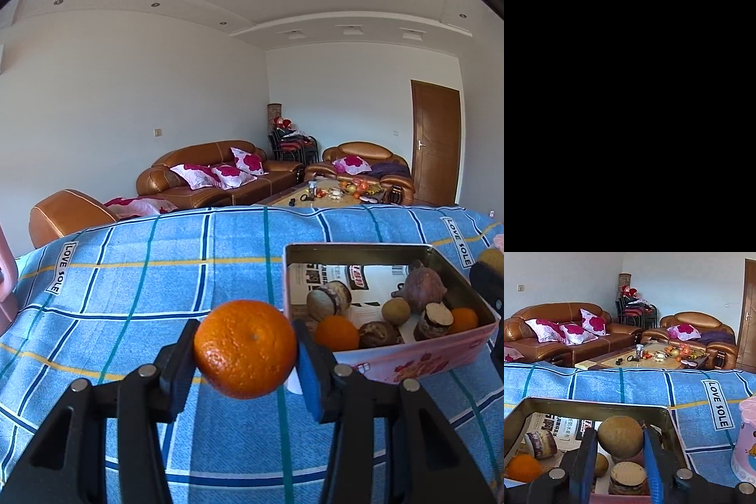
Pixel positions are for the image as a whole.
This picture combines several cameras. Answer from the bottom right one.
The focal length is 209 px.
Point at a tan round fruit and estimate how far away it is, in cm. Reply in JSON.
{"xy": [620, 436], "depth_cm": 11.1}
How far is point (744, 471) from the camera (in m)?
0.195
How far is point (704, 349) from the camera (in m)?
2.851
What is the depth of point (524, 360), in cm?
179.7
